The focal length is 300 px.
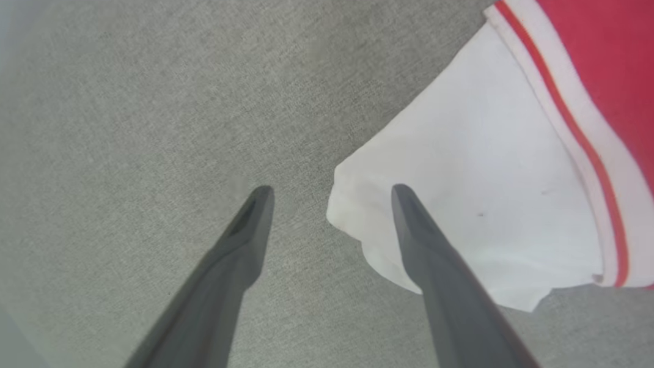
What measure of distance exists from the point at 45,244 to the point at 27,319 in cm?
8.7

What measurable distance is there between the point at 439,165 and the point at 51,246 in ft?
0.868

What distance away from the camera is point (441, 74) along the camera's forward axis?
0.437 feet

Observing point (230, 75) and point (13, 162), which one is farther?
point (13, 162)

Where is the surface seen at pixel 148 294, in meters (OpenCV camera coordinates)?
(-0.116, 0.072, 0.200)

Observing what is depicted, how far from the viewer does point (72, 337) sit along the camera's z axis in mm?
234

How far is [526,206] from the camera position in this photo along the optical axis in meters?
0.134

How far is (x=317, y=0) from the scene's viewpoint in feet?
0.460

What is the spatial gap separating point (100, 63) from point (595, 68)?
259mm

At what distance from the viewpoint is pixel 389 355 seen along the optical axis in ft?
0.568

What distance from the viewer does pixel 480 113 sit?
0.133m

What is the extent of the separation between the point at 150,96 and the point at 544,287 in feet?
0.762

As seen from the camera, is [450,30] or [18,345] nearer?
[450,30]

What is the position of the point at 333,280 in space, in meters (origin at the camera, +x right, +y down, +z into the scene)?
(0.004, 0.054, 0.168)

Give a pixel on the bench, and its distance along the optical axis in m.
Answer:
[138, 114], 0.174 m

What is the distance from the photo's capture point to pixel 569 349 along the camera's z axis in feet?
0.499

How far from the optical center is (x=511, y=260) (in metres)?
0.138

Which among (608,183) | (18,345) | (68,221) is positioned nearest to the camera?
(608,183)
